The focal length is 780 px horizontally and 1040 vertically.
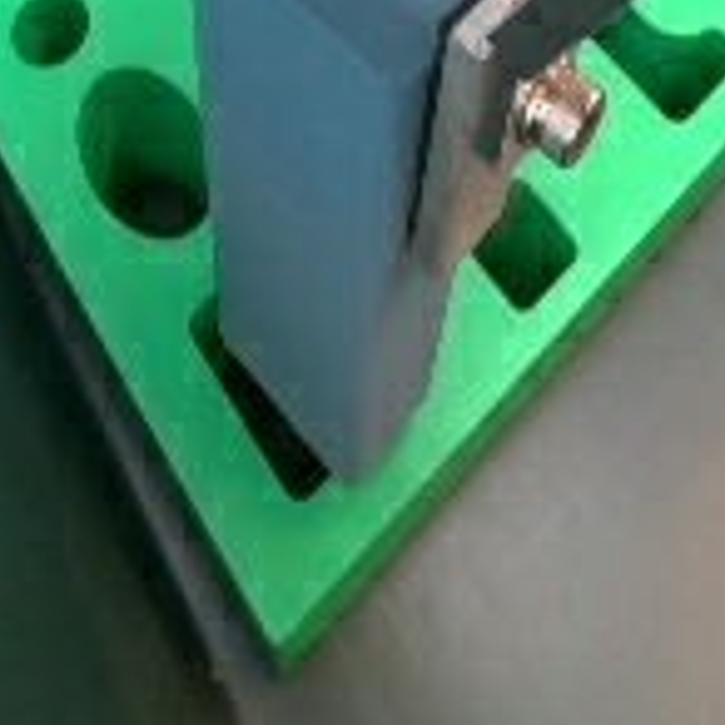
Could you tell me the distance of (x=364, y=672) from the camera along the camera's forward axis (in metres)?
0.24

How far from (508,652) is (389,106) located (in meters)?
0.17

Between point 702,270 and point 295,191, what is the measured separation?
0.676 feet

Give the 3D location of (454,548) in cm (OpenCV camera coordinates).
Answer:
(2.9, 4.4, 25.9)

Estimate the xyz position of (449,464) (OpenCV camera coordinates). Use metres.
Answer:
(0.024, 0.021, 0.226)

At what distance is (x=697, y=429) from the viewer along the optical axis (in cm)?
27.9

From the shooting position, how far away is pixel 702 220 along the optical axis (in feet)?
1.00

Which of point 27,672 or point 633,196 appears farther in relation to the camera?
point 633,196

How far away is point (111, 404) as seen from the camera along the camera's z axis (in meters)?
0.26

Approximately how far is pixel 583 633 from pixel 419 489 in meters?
0.08

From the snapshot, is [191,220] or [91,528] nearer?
[91,528]

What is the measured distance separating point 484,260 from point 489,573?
80 mm

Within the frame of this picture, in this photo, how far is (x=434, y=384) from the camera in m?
0.22

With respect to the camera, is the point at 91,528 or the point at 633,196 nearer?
the point at 91,528

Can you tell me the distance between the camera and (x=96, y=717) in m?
0.17

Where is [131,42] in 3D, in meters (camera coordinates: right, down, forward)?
(-0.078, -0.081, 0.250)

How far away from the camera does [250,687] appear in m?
0.24

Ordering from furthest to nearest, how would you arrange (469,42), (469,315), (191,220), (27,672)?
(191,220), (469,315), (27,672), (469,42)

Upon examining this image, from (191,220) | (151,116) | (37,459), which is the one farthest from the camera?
(191,220)

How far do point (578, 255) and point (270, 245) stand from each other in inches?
4.41

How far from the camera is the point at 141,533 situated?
0.25 metres

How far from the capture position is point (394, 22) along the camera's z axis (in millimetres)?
116

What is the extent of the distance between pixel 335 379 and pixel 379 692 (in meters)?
0.10
